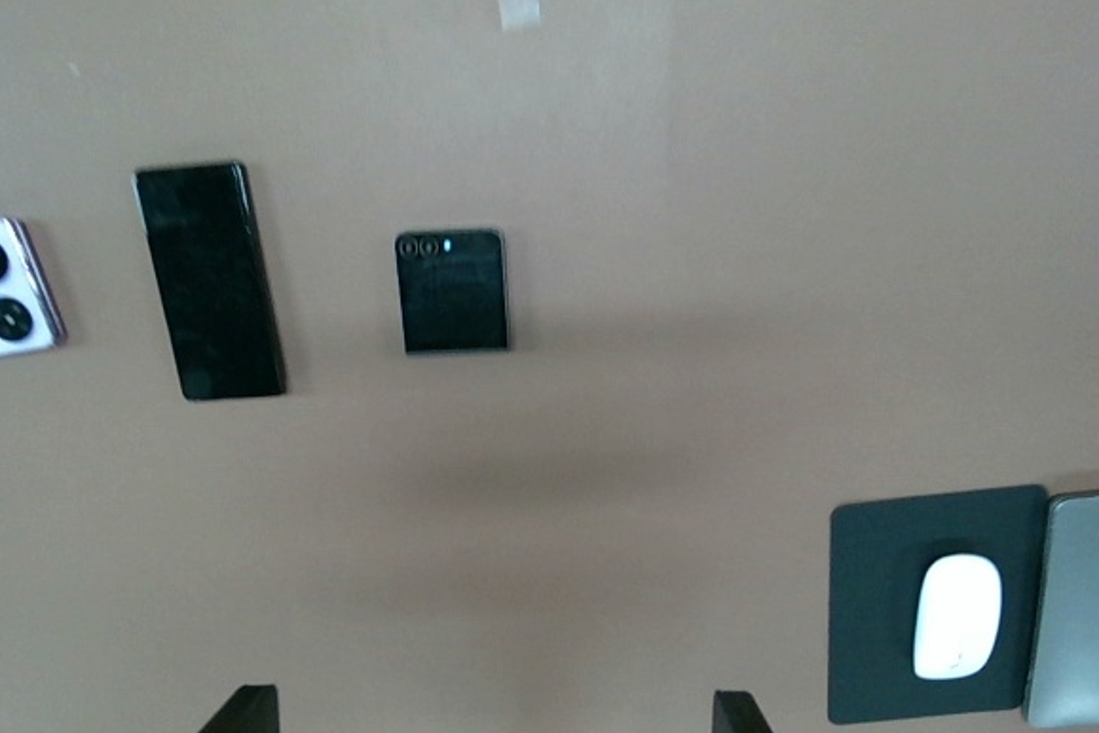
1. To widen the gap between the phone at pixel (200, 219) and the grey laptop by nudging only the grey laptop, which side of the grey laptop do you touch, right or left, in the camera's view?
left
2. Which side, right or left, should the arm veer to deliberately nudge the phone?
left
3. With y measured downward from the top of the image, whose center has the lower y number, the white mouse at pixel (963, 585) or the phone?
the phone
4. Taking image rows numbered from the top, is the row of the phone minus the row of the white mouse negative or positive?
negative
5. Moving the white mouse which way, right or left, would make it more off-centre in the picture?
right
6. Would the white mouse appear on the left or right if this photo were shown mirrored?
left
